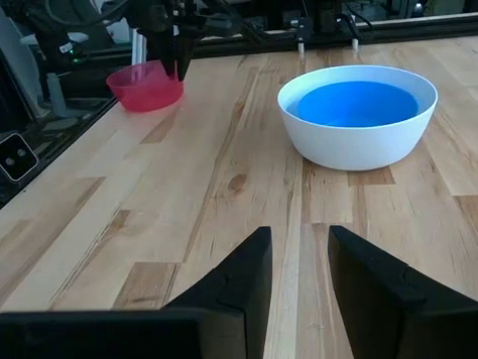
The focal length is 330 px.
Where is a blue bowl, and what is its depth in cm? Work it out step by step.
Location: (354, 103)
Edge pixels: (293, 107), (415, 101)
Size in the image = √((415 − 293)² + (107 − 101)²) = 122 px
Physical size ≈ 13.0 cm
Distance = focal length × physical size / size in the image = 330 × 13.0 / 122 = 35.2 cm
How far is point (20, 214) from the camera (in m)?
0.333
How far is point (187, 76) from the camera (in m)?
0.624
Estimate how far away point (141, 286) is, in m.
0.246
